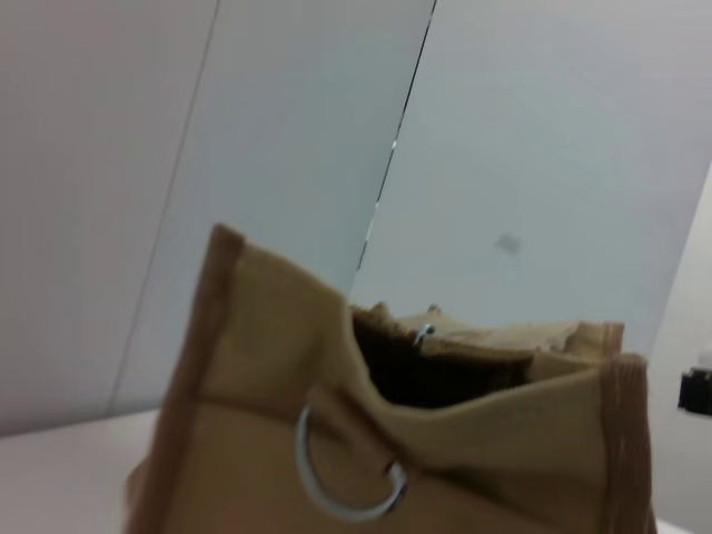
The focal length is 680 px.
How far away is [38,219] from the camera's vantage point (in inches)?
19.20

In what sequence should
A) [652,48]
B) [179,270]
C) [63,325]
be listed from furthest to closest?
[652,48], [179,270], [63,325]

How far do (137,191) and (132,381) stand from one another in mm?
183

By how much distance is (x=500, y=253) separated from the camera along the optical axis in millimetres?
927

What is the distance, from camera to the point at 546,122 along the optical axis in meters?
0.905

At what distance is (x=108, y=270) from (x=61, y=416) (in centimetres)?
12.9

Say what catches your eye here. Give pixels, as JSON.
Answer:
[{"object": "bag", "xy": [445, 446]}, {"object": "metal ring", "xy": [339, 480]}]

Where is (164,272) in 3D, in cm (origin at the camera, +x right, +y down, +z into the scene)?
(-17.0, 0.2, 62.6)

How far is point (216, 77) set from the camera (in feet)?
1.991

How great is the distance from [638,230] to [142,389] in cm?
62.2

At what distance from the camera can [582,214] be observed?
0.888m

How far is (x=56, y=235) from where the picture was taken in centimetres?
50.5

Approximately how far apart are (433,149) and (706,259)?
681mm

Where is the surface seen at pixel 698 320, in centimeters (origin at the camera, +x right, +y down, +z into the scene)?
(67.0, 9.9, 131.4)

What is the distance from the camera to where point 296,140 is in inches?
30.04

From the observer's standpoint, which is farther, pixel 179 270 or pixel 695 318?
pixel 695 318

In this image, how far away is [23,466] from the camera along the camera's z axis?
1.591 ft

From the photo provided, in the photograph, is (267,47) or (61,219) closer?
(61,219)
